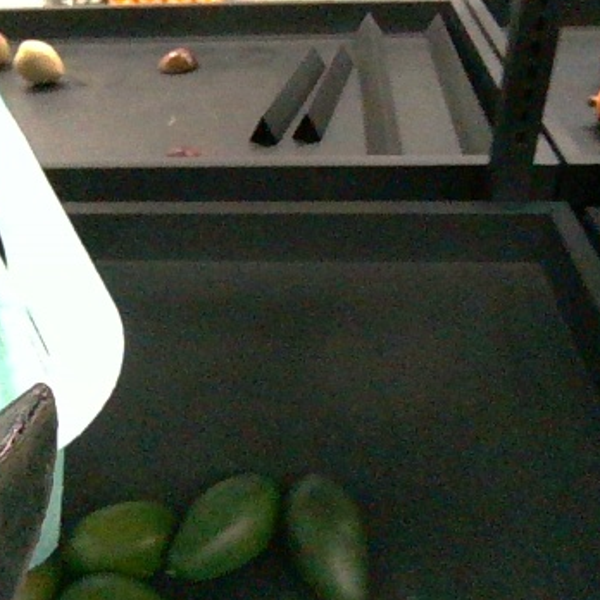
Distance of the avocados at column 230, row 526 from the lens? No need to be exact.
48 cm

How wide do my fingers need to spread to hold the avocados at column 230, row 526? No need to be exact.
6 cm

